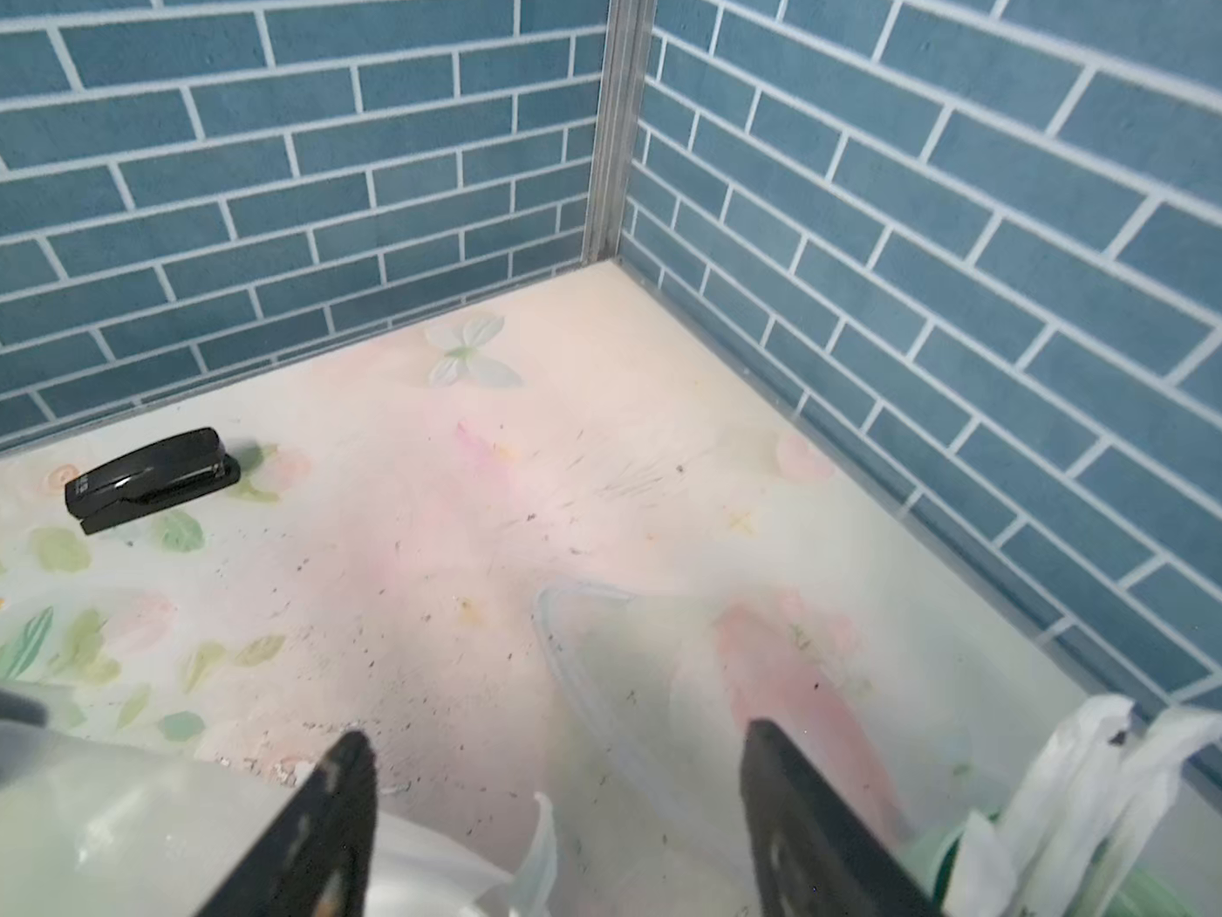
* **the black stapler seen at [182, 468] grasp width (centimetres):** 4.4
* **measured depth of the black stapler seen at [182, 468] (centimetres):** 42.8
